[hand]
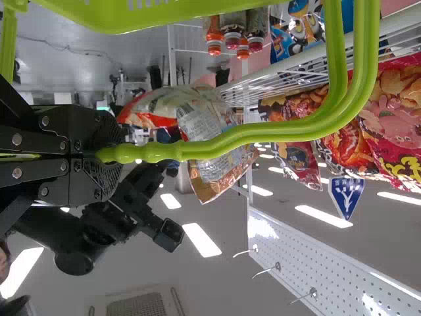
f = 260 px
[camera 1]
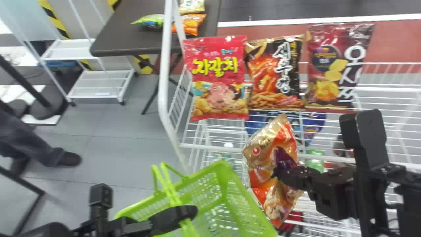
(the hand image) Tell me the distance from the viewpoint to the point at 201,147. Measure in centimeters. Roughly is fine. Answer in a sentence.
It's 15 centimeters away.
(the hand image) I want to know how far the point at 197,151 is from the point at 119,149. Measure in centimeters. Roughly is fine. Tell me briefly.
About 5 centimeters.
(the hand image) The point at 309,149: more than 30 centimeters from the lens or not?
yep
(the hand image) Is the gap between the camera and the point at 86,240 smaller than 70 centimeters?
yep
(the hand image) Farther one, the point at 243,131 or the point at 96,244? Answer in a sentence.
The farther one is the point at 96,244.
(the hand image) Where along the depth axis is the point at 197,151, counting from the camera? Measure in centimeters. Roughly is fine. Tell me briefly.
Close to 15 centimeters.
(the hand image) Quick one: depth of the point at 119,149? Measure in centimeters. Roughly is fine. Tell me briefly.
Approximately 15 centimeters.
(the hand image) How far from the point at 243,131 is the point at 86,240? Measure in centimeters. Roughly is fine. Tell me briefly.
Around 32 centimeters.
